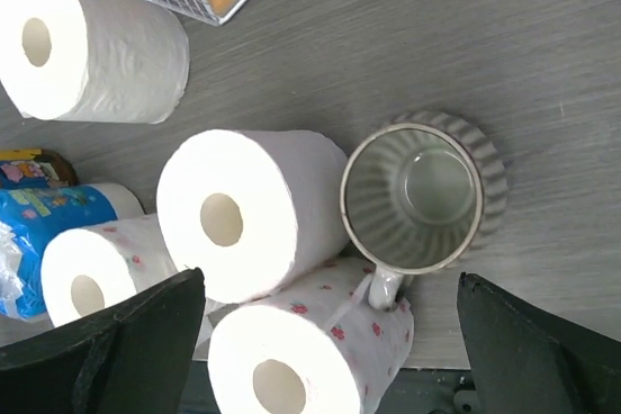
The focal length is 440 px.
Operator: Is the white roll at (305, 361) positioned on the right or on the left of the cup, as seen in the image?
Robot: left
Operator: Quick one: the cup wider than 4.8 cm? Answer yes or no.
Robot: yes
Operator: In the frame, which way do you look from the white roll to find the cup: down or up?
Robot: up
